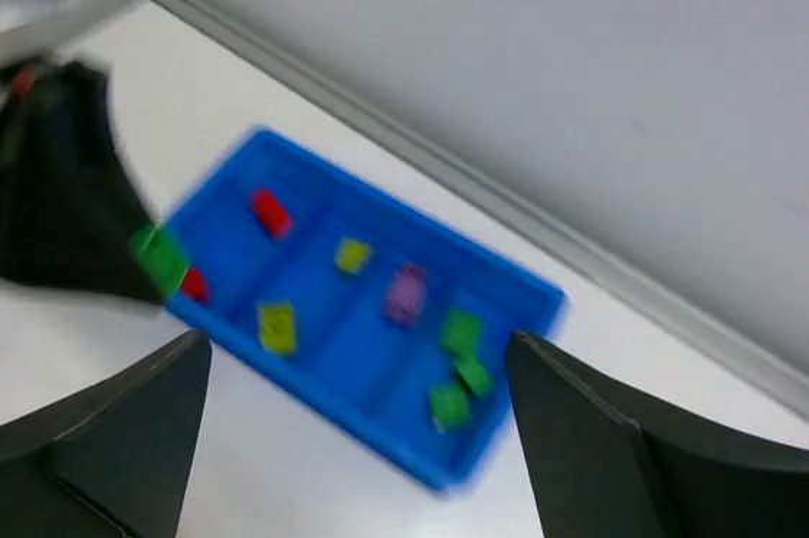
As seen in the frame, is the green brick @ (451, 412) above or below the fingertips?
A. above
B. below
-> B. below
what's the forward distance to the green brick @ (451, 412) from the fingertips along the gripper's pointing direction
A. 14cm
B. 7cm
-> A. 14cm
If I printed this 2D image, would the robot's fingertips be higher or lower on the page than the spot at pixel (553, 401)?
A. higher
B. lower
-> A. higher
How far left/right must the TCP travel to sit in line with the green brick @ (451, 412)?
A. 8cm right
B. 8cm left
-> A. 8cm right
